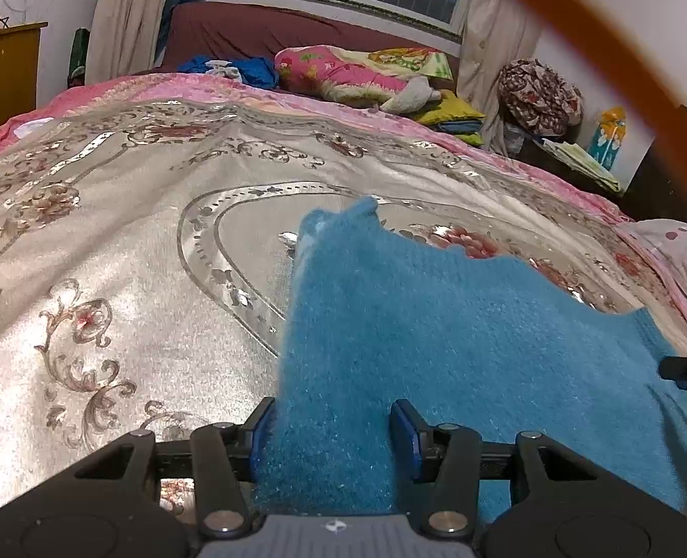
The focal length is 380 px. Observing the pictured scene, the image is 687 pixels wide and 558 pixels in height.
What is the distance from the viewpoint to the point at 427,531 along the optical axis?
0.176 feet

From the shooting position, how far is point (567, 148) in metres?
1.482

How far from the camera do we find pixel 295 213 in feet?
1.209

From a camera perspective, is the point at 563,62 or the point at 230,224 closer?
the point at 230,224

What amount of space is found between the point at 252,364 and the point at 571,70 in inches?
95.86

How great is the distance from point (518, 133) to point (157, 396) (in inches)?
83.38

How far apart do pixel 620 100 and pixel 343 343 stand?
2.168 meters

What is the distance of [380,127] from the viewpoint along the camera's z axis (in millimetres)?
909

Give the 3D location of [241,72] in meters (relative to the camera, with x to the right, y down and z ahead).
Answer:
(-0.460, -0.969, 1.544)

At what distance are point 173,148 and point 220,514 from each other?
0.504 metres

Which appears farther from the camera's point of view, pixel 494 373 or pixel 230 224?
pixel 230 224

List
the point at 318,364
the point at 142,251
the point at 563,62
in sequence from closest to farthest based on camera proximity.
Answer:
the point at 318,364
the point at 142,251
the point at 563,62

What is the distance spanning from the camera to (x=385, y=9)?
70.48 inches

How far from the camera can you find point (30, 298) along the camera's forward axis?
7.51 inches

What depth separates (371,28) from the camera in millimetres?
1785

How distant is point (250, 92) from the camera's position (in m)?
0.961

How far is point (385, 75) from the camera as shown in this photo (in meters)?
1.563

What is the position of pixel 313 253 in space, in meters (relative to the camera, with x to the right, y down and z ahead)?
(-0.017, -0.015, 0.218)

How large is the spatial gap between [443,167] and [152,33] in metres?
1.888

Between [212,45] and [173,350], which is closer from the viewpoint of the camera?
[173,350]

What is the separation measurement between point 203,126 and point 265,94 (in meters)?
0.506

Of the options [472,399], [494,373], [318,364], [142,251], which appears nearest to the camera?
[318,364]

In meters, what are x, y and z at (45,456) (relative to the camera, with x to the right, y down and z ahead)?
(-0.136, 0.076, 0.120)
